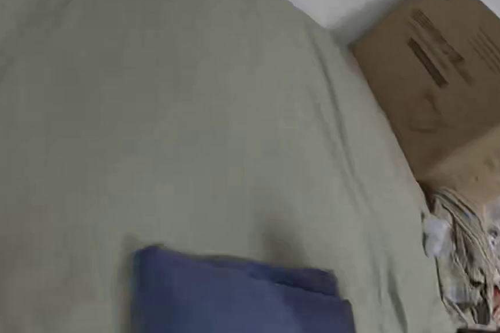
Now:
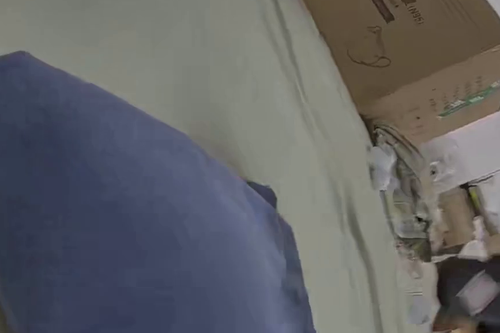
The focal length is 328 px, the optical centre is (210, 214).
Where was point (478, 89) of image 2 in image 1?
out of view
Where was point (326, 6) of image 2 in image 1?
[383, 75]
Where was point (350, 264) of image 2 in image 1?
[383, 325]
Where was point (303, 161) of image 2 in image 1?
[342, 236]
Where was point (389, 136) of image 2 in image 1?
[446, 200]
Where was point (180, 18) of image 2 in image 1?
[235, 123]
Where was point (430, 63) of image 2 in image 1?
[481, 124]
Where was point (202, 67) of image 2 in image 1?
[251, 165]
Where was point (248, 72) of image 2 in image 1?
[293, 163]
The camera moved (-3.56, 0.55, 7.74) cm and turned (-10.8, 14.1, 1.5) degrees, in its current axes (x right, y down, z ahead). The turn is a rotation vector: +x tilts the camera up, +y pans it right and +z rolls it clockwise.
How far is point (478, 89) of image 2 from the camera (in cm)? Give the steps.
In image 1: out of view, so can't triangulate
Estimated depth ≈ 71.5 cm
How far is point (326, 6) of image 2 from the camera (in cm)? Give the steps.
In image 1: (383, 75)
Lens distortion: too large to triangulate
Estimated depth ≈ 84.5 cm
